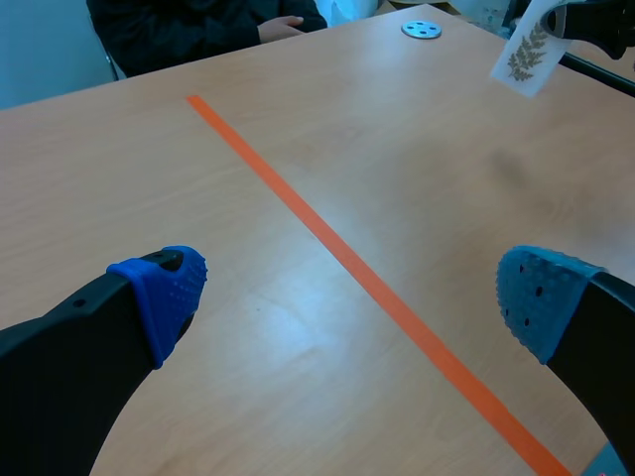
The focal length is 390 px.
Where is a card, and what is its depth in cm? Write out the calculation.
Location: (523, 56)
Opposite edges: (514, 32), (559, 59)
Span in the image = sqrt((559 - 514)^2 + (59 - 32)^2) = 52 px
True span ≈ 5.5 cm
Distance from the camera = focal length * true span / span in the image = 390 * 5.5 / 52 = 41.2 cm
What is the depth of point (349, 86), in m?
0.587
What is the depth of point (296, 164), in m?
0.465
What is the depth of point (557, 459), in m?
0.276
